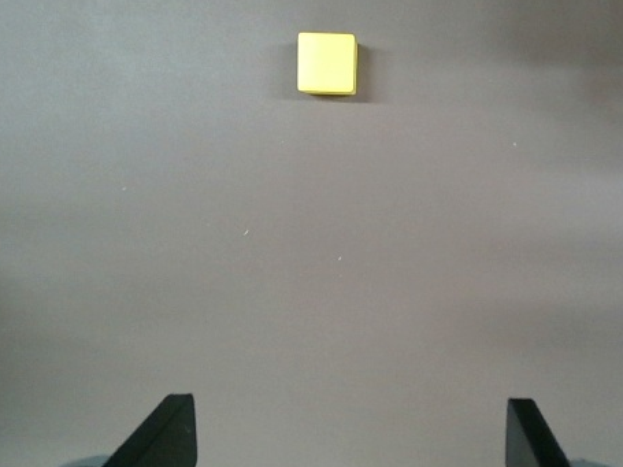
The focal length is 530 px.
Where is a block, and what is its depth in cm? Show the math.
Position in the image: (327, 55)
Edge pixels: (327, 33), (327, 95)
Size in pixels = 95 - 33 = 62 px
True size ≈ 5.3 cm
Depth = focal length * true size / size in pixels = 530 * 5.3 / 62 = 45.3 cm
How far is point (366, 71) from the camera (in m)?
0.51
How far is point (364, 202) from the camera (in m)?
0.53
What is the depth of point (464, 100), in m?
0.52
